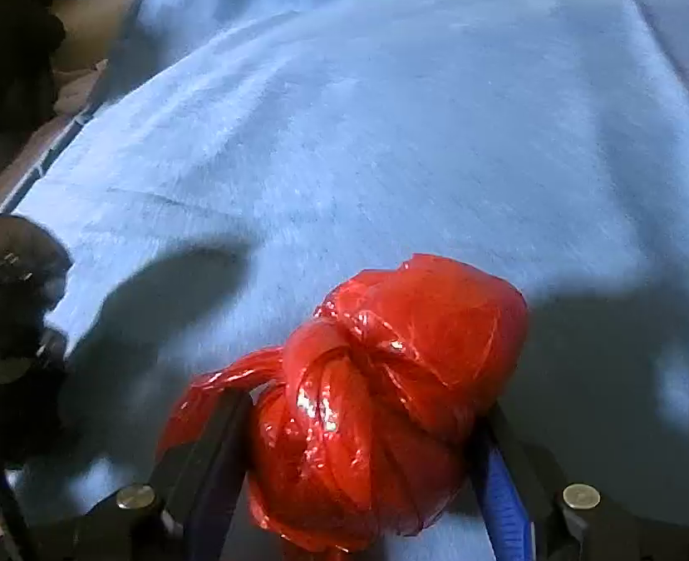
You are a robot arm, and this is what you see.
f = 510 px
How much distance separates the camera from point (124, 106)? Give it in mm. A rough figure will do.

about 433mm

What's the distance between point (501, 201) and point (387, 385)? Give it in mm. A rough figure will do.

about 120mm

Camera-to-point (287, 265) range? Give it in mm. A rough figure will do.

about 221mm

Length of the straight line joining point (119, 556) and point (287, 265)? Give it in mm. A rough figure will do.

about 166mm

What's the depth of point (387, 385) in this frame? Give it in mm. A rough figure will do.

about 100mm

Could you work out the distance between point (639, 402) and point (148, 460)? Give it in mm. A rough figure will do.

about 173mm

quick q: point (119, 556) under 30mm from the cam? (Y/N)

N

